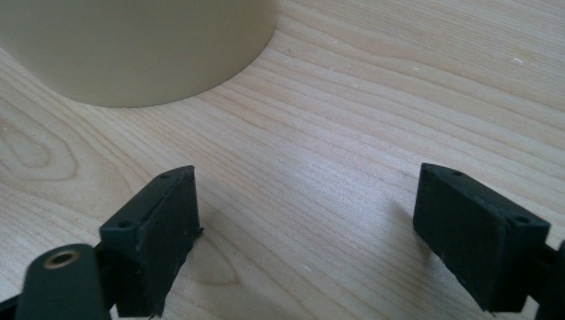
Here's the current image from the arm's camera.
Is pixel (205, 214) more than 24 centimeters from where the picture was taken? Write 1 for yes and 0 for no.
0
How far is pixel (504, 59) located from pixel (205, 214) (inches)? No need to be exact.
6 inches
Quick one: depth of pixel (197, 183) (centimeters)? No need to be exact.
11 centimeters
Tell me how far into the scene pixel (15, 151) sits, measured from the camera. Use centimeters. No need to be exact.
12 centimeters
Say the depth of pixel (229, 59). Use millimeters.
128 millimeters
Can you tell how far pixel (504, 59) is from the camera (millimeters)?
144 millimeters
